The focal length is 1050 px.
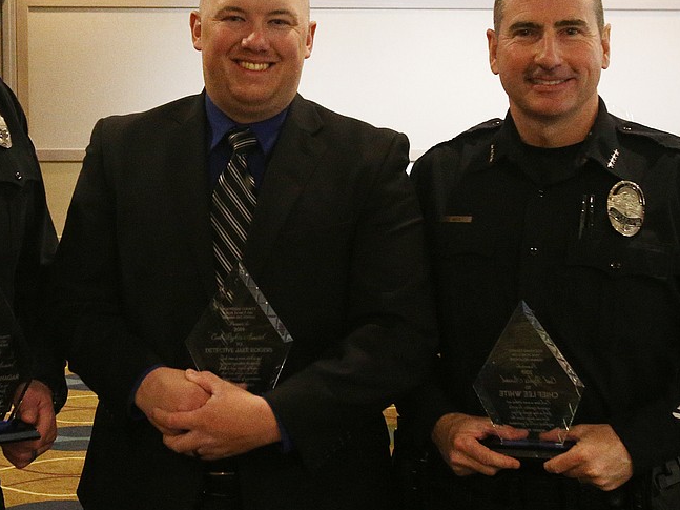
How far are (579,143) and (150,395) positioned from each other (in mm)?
913

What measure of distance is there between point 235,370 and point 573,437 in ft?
1.93

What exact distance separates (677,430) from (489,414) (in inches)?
12.4

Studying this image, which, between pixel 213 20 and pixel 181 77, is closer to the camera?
pixel 213 20

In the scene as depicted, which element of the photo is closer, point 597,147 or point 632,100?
point 597,147

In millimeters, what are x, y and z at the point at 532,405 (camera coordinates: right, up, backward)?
(320, -251, -1814)

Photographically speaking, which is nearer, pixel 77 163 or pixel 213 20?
pixel 213 20

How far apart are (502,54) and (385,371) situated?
2.11ft

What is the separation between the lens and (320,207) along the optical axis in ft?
6.01

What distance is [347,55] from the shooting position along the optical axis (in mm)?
8508

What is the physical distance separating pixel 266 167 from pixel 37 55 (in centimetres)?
691

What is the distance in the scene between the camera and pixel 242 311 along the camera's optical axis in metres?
1.69

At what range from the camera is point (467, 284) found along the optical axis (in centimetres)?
196

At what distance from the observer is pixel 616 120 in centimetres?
203

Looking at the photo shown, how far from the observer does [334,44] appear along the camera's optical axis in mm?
8470

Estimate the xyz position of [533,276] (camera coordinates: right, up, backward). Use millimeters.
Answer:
(344, -36, -1924)

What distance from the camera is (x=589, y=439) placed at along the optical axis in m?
1.83

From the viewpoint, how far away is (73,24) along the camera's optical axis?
8.23 meters

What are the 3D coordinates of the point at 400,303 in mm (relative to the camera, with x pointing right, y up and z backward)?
(103, -82, -1820)

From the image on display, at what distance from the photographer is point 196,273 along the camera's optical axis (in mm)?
1811

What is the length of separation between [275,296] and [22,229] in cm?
56
